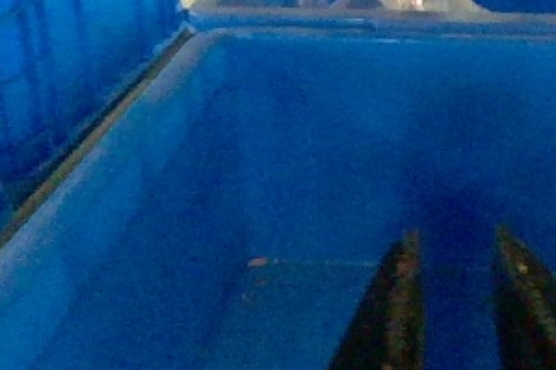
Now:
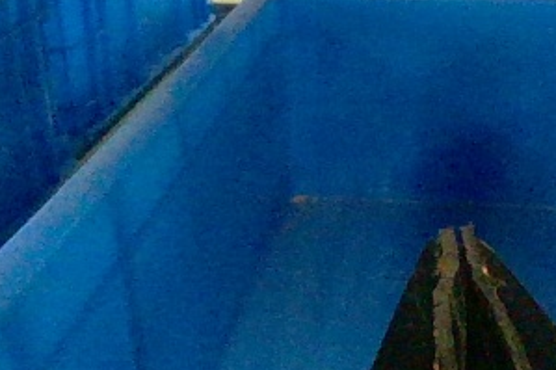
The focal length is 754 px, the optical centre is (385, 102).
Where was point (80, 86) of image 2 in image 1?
[20, 122]
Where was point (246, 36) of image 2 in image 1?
[184, 92]
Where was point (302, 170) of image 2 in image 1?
[261, 229]
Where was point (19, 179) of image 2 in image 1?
out of view
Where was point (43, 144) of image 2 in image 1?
out of view
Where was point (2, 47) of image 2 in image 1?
out of view
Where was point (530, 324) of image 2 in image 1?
on the gripper
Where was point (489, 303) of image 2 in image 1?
on the gripper
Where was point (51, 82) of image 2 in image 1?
out of view
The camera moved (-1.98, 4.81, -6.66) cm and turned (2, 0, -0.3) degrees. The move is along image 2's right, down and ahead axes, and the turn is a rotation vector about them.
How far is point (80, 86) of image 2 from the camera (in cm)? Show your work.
Match in image 1: (20, 122)
Lens distortion: small
With the camera's turn undone = (20, 122) rotated by (-2, 0, 0.3) degrees = (19, 146)
Parallax in x = 19 - 80 = -61 px
Pixels from centre = 19 - 385 = -366 px
Depth = (focal length * move right - pixels from centre * move ahead) / parallax = (754 * (-1.98) - (-366) * (-6.66)) / (-61) = (-1492.92 - 2437.56) / (-61) = -3930.48 / (-61) = 64.4 cm
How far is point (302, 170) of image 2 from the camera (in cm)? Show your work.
Match in image 1: (261, 229)
Lens distortion: small
With the camera's turn undone = (261, 229) rotated by (-2, 0, 0.3) degrees = (259, 256)
Parallax in y = 256 - 170 = 86 px
Pixels from centre = 256 - 102 = 154 px
Depth = (focal length * move down - pixels from centre * move ahead) / parallax = (754 * 4.81 - 154 * (-6.66)) / 86 = (3626.74 - (-1025.64)) / 86 = 4652.38 / 86 = 54.1 cm
